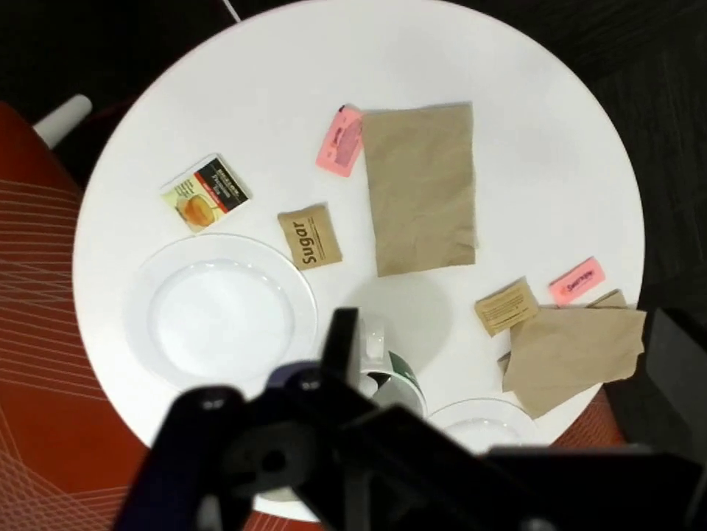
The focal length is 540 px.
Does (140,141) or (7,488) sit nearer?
(140,141)

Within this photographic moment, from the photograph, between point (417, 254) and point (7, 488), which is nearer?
point (417, 254)

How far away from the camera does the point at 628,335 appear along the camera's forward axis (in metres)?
0.61

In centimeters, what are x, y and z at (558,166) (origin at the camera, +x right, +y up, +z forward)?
(20.9, 10.1, 53.6)

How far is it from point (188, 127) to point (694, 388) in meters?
0.46

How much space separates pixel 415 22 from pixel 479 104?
3.73 inches

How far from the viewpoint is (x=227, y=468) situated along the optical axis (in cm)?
9.9

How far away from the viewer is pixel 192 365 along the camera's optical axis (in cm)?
57.8

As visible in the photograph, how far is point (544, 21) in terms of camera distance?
119.9 centimetres

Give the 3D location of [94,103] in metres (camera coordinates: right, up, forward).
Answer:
(-0.554, 0.349, 1.223)

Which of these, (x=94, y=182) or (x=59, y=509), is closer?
(x=94, y=182)

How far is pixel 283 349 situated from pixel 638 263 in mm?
400

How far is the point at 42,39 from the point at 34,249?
0.60 m

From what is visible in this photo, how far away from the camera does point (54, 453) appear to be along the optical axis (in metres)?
0.94

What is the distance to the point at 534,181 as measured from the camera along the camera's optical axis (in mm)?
540

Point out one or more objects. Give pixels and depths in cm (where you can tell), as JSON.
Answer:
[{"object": "marker", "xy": [369, 386]}, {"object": "mug", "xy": [398, 390], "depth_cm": 55.7}, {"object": "tea bag", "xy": [206, 194], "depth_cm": 51.9}]

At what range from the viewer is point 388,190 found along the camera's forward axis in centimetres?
53.1

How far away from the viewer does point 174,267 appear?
1.770 ft
